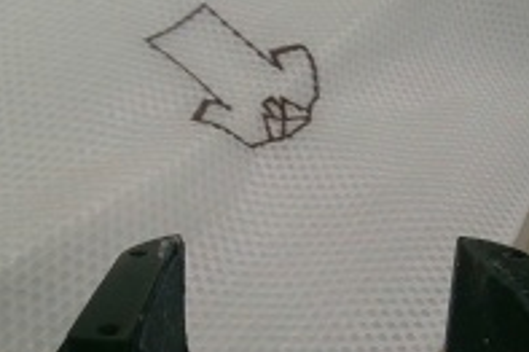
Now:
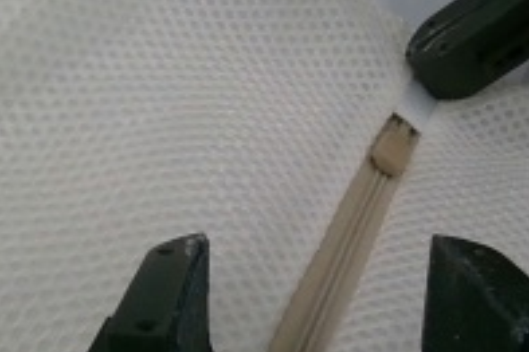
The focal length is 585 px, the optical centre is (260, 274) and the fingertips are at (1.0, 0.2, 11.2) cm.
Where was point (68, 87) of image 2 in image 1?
[400, 66]
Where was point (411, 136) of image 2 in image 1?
out of view
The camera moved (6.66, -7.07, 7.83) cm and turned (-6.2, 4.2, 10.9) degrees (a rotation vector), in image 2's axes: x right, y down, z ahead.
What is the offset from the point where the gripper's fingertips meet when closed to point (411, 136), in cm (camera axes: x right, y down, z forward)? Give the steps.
Match in image 1: out of view, so can't triangulate
Estimated depth ≈ 18.5 cm
Right of the camera = (x − centre x) × depth / focal length = (411 − 260) × 18.5 / 585 = 4.8 cm
Down from the camera = (y − centre y) × depth / focal length = (136 − 274) × 18.5 / 585 = -4.4 cm
From the fingertips = (right, down, depth) − fingertips = (4.8, -4.4, 18.5) − (1.0, 0.2, 11.2) = (3.8, -4.6, 7.3) cm
Between the fingers? no
